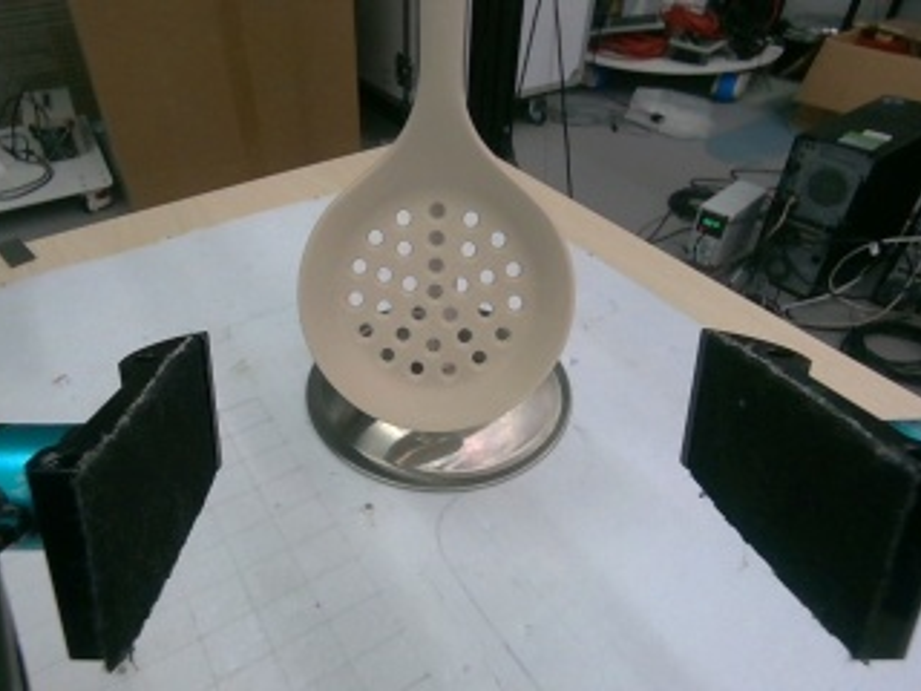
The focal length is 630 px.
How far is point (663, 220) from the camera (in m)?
1.802
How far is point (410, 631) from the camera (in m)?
0.248
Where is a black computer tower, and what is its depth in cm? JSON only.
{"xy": [861, 159], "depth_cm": 126.0}
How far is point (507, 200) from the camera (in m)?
0.225
